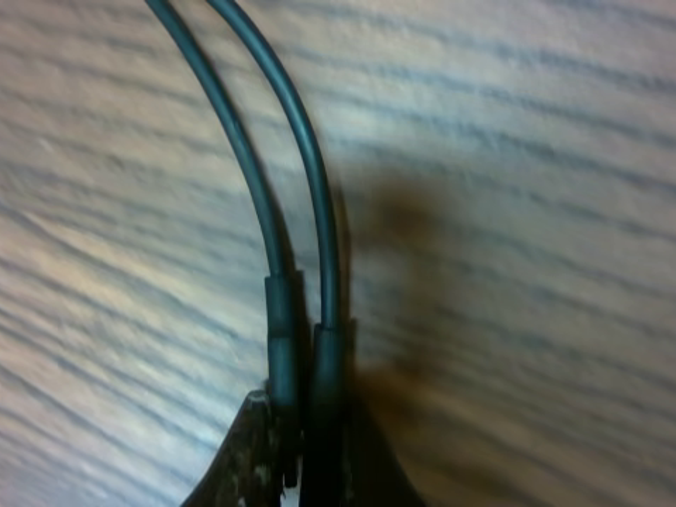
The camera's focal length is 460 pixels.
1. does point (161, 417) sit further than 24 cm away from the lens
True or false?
false
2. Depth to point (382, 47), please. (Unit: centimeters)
approximately 9.6 cm
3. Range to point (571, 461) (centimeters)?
approximately 9.7 cm
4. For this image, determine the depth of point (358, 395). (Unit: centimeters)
approximately 10.0 cm
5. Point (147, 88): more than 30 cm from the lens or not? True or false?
false
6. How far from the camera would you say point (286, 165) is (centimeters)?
approximately 9.9 cm
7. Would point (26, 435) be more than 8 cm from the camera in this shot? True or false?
true
